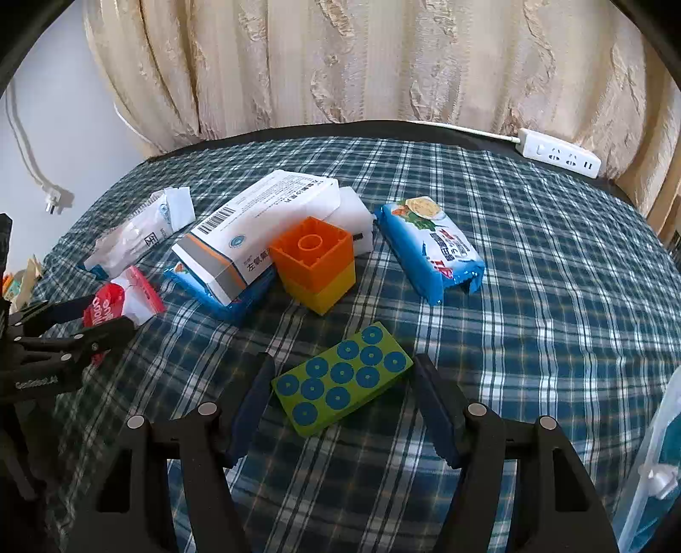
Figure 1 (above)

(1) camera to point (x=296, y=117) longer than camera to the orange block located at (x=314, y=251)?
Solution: Yes.
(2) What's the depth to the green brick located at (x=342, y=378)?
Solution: About 10.9 cm from the camera.
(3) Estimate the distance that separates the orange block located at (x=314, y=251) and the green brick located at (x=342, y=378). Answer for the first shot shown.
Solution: Around 6.2 cm, point to point.
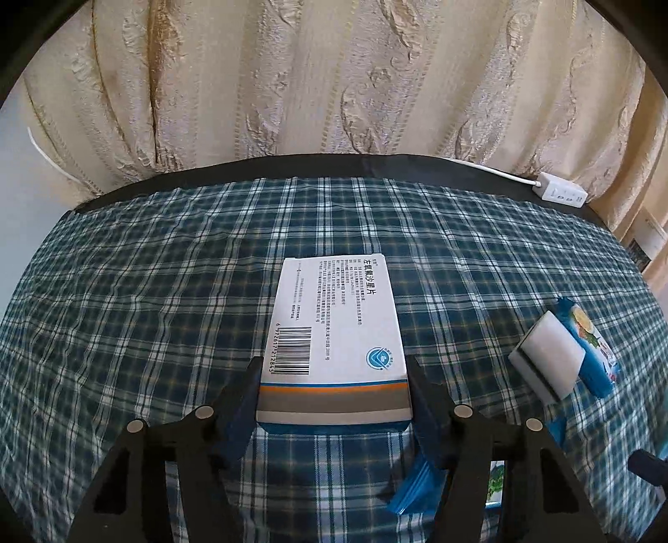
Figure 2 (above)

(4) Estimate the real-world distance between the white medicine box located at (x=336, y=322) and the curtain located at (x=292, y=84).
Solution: Roughly 28.3 cm.
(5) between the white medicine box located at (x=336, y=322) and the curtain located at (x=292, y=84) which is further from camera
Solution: Probably the curtain.
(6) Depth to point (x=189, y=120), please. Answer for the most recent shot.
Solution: 23.6 cm or so.
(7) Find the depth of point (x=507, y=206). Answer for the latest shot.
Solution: About 28.1 cm from the camera.
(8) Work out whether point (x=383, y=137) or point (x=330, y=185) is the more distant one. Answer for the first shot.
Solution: Point (x=383, y=137), I'd say.
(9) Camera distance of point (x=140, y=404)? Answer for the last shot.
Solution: Around 11.6 cm.
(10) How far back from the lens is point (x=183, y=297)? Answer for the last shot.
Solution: Close to 16.9 cm.
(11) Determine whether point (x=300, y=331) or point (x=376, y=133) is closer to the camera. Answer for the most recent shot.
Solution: Closer: point (x=300, y=331)
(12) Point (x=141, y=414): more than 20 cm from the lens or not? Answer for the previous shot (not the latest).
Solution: No.
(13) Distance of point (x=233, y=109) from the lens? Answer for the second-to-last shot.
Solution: Around 39.2 cm.
